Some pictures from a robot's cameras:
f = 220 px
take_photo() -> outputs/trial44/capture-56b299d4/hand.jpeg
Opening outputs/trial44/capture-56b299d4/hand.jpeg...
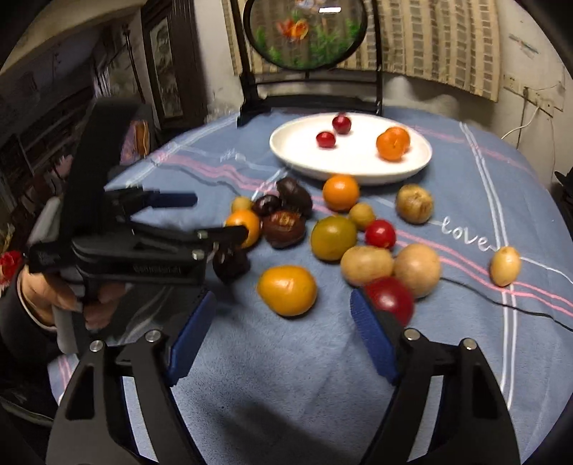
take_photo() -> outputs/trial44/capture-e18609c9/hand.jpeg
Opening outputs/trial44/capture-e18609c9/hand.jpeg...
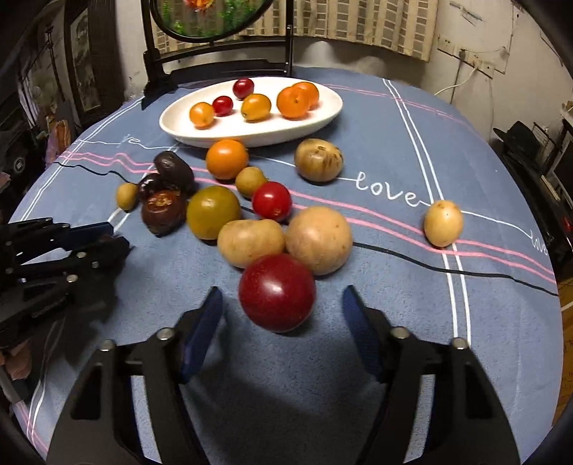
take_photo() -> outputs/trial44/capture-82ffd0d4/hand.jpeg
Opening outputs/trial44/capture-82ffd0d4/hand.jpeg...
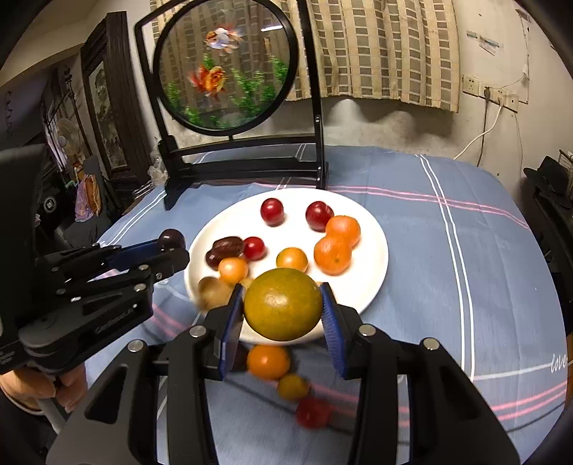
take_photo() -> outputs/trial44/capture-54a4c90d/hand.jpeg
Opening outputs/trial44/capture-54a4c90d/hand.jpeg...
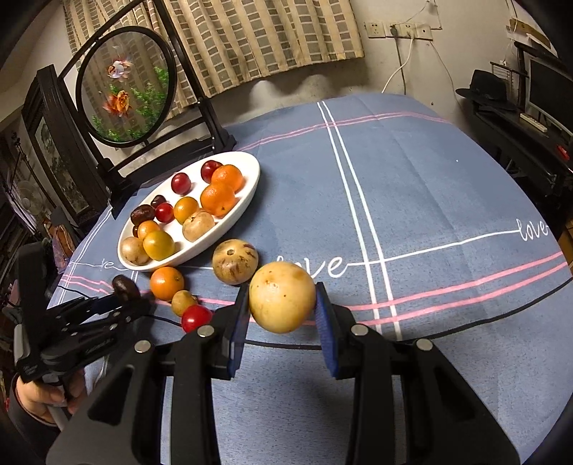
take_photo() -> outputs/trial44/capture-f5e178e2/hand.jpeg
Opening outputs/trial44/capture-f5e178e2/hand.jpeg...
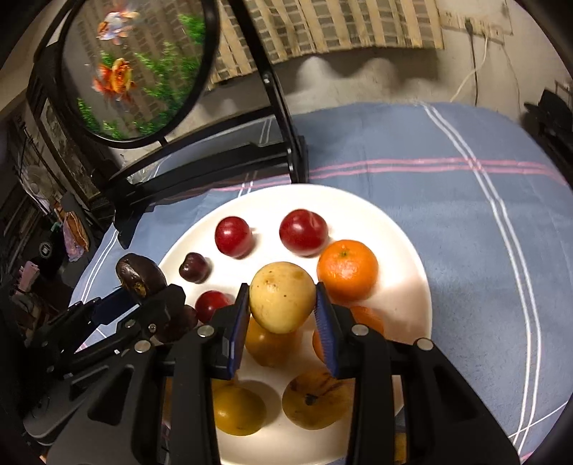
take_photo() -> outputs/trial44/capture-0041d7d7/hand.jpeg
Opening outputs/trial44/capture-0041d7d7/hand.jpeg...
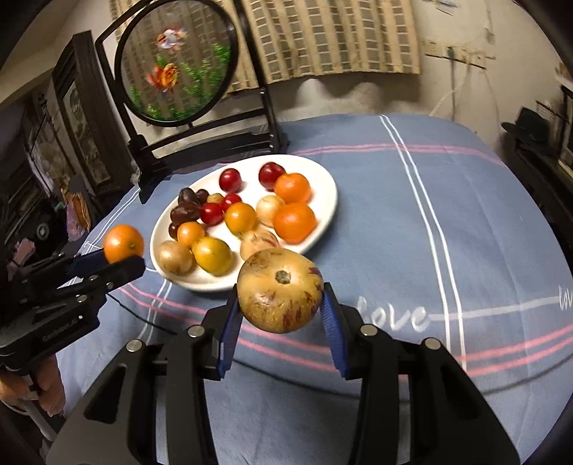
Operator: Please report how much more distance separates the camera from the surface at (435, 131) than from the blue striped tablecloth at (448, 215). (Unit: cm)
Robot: 13.1
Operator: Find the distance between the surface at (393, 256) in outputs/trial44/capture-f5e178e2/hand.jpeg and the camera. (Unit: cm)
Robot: 15.0
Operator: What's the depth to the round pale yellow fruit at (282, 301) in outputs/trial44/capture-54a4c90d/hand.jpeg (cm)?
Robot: 10.1
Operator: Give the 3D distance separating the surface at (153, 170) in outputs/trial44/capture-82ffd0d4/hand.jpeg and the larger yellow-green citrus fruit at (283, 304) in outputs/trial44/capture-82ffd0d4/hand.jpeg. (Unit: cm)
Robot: 137.7
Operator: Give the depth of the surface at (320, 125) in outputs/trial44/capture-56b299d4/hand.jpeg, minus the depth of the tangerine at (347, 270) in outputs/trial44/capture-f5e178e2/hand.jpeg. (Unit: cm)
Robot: 25.4
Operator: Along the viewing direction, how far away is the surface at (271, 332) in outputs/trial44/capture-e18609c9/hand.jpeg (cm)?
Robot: 11.9
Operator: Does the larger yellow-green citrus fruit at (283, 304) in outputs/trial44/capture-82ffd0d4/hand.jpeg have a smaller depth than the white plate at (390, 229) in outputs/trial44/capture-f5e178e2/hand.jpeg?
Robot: Yes
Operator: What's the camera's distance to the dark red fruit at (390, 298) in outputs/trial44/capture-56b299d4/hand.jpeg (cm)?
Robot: 12.3
